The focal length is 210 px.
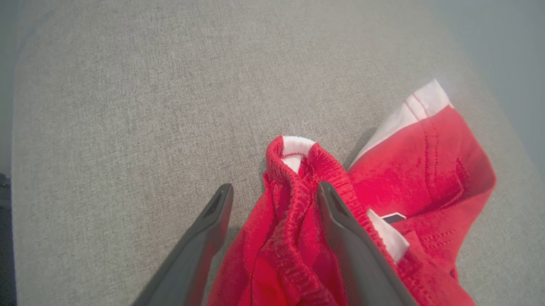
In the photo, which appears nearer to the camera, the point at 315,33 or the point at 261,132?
the point at 261,132

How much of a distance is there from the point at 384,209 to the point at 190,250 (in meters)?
0.098

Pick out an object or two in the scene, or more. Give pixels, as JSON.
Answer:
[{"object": "garment", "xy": [425, 170]}]

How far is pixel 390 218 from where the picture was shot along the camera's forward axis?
112 mm

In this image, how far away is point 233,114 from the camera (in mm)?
145

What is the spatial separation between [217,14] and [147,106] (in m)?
0.103

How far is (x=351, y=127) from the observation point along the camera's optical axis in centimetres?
15.3

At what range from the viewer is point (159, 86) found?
0.148m

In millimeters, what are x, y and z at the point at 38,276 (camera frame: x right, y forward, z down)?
(-133, 113, 60)

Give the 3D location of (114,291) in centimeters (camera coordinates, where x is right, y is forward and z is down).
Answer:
(-8.4, 11.0, 6.5)

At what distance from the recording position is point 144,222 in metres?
0.121

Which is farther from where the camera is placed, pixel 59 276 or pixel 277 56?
pixel 277 56

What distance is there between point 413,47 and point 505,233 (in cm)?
18.3

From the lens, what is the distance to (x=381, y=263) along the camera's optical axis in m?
0.064

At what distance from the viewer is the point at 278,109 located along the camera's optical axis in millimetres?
150

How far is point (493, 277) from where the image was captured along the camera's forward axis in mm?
132

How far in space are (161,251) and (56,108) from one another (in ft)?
0.432
